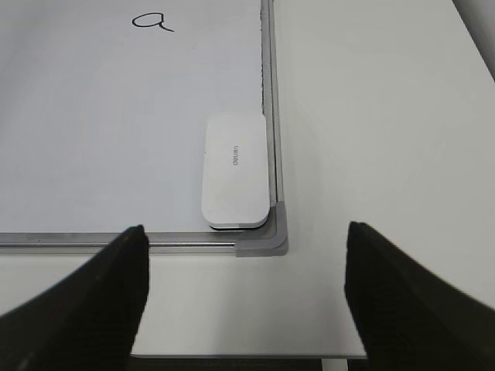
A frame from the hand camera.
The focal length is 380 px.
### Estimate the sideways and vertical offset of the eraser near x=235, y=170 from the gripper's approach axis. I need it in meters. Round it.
0.01 m left / 0.07 m down.

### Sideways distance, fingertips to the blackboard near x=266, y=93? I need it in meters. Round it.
0.03 m right.

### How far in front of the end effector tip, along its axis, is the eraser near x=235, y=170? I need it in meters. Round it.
0.22 m.

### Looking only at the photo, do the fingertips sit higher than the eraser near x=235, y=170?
No.

